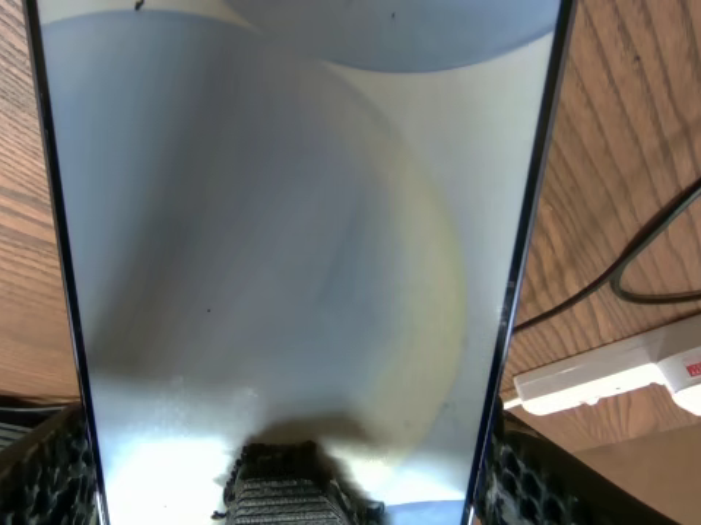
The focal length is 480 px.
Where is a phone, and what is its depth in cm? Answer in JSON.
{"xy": [297, 143], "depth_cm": 6.7}
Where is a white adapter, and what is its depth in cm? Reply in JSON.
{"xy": [690, 356], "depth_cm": 32.5}
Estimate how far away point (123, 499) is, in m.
0.091
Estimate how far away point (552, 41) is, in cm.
6.1
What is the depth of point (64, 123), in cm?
6.7
